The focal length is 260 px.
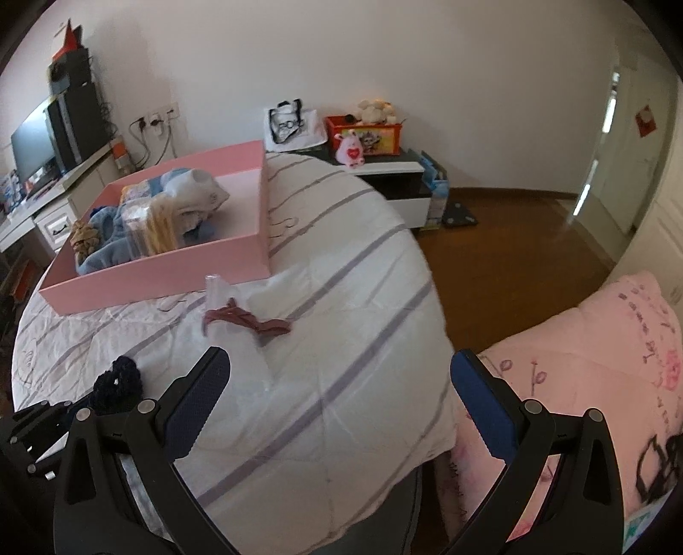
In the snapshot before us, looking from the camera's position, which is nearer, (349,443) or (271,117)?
(349,443)

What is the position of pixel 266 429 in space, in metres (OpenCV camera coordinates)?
(-0.044, 0.094, 0.138)

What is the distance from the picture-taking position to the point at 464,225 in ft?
4.982

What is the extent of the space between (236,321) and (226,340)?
1.5 centimetres

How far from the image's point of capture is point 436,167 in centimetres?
128.3

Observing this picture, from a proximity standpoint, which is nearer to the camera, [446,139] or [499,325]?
[499,325]

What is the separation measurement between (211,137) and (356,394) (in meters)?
1.440

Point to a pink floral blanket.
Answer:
(597, 362)

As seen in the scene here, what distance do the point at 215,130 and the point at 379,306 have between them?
137.7 centimetres

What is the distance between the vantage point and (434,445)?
5.55 inches

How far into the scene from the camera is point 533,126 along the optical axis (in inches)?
52.30

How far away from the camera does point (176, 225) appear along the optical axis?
20.0 cm

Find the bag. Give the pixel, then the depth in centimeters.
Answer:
(238, 342), 15.9 centimeters

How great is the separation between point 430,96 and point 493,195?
1017 mm

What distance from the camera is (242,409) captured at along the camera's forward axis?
14.6cm

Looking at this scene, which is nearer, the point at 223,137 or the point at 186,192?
the point at 186,192

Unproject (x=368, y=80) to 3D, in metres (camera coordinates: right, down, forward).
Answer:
(0.151, -1.010, 1.085)

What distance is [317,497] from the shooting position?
0.362ft

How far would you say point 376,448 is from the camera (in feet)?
0.434
